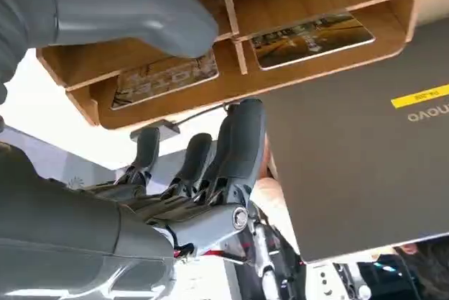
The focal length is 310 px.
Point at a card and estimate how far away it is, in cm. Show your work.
Pixel: (332, 34)
Opposite edges: (255, 53), (362, 25)
Span in the image = √((362 - 255)² + (53 - 25)²) = 111 px
True span ≈ 5.4 cm
Depth = focal length × true span / span in the image = 310 × 5.4 / 111 = 15.1 cm
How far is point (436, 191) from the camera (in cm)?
28.5
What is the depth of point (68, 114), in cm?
42.7
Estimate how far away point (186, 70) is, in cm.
15.9
